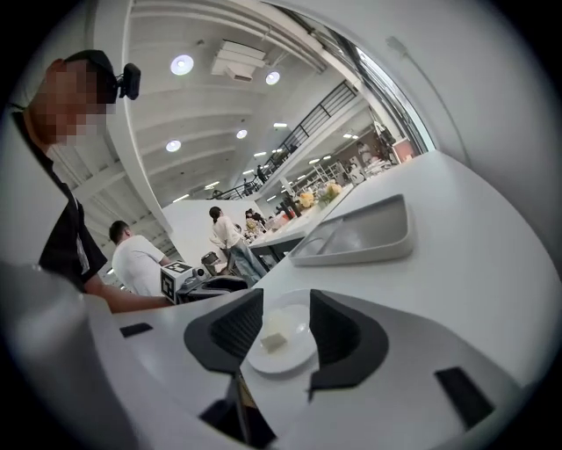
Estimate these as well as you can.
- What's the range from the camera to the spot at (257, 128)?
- 5.06 m.
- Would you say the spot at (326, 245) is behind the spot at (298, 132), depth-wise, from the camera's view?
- No.
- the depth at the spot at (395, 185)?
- 0.44 m.
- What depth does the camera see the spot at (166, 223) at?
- 2.70 m.
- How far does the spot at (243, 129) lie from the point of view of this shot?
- 4.92 m.
